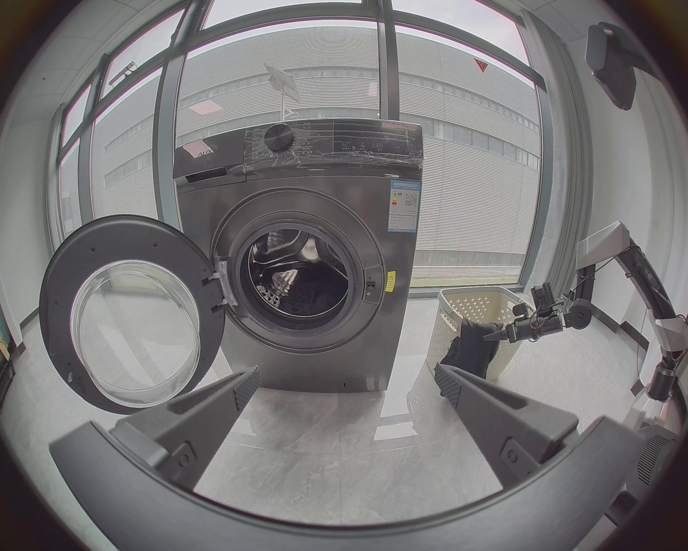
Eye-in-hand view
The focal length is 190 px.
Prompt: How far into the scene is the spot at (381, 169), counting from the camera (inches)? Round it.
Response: The depth is 13 inches.

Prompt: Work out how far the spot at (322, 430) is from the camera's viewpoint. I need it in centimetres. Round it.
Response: Approximately 50 centimetres.

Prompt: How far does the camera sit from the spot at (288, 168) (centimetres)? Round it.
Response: Close to 34 centimetres.

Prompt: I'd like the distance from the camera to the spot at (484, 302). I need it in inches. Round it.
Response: That's 28 inches.

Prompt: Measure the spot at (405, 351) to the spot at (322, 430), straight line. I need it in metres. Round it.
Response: They're about 0.52 metres apart.

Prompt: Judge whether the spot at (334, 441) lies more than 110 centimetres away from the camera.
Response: No

